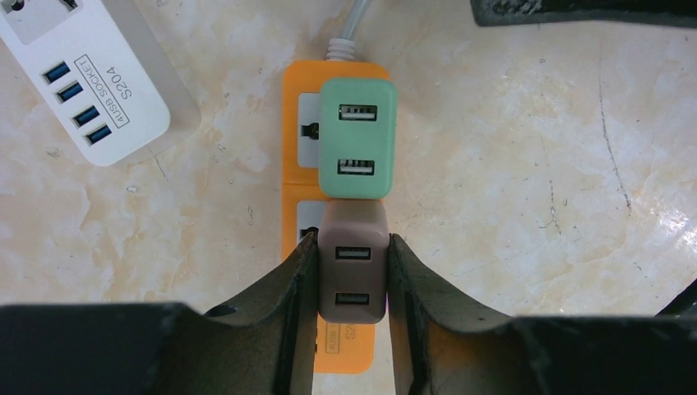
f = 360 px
Query: If pixels are streamed from the bottom row upward, does the plug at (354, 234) arrive before the orange power strip?
Result: no
Query: Does `assert z(the plug) <= z(the orange power strip)` pass, with z the distance along the camera's optical axis?
Result: yes
Query: Suppose you skip the plug except when it is nearer the camera than the orange power strip. Do you skip the plug?
Result: no
